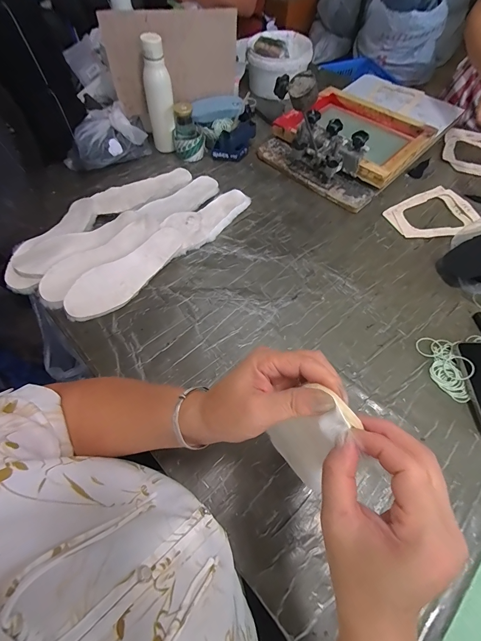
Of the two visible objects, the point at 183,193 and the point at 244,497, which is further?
the point at 183,193

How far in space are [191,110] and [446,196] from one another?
685 mm

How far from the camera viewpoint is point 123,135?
0.778 metres

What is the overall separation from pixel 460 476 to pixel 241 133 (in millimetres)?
881

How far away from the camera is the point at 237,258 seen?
0.652 m

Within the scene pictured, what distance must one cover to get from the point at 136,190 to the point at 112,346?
1.366 feet

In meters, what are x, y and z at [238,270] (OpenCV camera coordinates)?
(-0.005, -0.109, 0.635)

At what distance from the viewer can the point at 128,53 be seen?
625 millimetres

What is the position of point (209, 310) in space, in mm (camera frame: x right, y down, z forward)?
(-62, -19, 584)

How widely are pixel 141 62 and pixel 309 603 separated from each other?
1.033 m

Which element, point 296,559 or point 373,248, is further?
point 373,248

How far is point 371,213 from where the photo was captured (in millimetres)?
718

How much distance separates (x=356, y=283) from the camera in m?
0.615

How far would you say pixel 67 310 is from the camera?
0.563 m

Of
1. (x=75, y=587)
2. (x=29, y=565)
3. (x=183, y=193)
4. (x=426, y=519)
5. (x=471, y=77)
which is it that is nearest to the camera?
(x=426, y=519)

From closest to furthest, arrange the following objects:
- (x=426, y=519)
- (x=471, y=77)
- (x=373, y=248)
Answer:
(x=426, y=519) < (x=373, y=248) < (x=471, y=77)

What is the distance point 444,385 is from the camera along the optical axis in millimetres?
498

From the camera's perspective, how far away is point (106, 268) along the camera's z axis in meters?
0.599

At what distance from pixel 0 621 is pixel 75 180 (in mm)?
902

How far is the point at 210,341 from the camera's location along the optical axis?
1.798 feet

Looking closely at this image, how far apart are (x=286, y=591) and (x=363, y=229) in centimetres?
68.3

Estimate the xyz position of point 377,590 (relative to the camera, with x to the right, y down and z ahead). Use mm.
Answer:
(75, 149, 161)

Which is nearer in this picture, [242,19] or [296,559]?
[296,559]
